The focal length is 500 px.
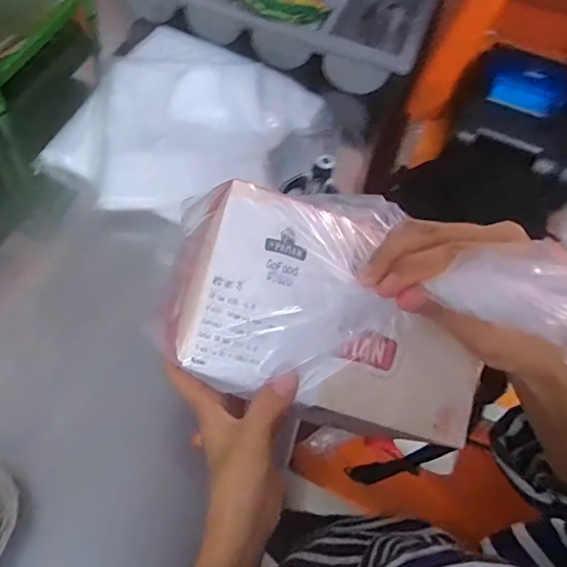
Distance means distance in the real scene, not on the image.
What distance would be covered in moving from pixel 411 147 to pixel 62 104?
547 mm

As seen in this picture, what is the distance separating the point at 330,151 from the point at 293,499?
784 millimetres

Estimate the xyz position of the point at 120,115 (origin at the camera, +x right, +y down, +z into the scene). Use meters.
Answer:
(-0.216, -0.222, 0.609)

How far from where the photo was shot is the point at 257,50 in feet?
2.515

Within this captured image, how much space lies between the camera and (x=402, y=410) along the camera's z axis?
0.317 meters

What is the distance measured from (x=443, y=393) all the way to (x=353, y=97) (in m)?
0.560

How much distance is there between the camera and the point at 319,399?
0.302 meters

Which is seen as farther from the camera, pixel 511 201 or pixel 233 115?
pixel 511 201

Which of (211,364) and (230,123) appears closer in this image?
(211,364)

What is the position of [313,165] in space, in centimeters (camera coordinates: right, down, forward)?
(3.7, -16.6, 69.8)

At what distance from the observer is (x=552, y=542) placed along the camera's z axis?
334mm

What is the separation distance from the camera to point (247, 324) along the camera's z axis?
0.282m

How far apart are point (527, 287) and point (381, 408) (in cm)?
11.8

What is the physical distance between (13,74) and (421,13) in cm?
61.7

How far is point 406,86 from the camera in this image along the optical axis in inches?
29.64

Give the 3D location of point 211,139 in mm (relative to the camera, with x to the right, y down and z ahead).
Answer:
(-95, -186, 619)

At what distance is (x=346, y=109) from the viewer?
779 millimetres

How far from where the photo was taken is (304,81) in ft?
2.557

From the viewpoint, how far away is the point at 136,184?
586 millimetres

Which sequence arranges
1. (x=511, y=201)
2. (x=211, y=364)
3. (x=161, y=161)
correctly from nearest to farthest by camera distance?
(x=211, y=364) < (x=161, y=161) < (x=511, y=201)

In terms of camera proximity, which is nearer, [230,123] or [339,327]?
[339,327]

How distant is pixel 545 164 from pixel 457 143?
0.102m

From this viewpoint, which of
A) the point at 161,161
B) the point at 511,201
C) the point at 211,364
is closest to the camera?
the point at 211,364
